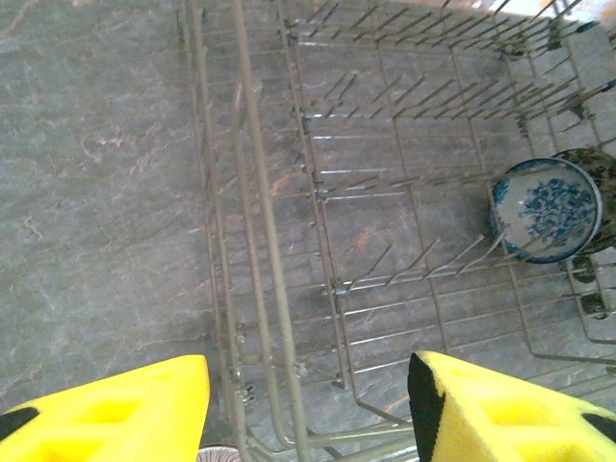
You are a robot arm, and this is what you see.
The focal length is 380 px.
I need to know which is nearer the camera, the spot at pixel (494, 122) or the spot at pixel (203, 147). Reply in plain English.
The spot at pixel (203, 147) is closest.
Estimate the distance that separates the spot at pixel (383, 282) and the blue-patterned bowl located at (546, 210). Reply in plain English.
Close to 21.7 cm.
What's the depth of the blue-patterned bowl located at (546, 210) in this frame? Reply in plain English.
Somewhere near 44.7 cm.
I need to know if the spot at pixel (554, 374) is closer than 20 cm to the camera. Yes or no?
No.
Estimate the camera's range to the spot at pixel (412, 38). Reply in plain English.
It's roughly 52.6 cm from the lens.
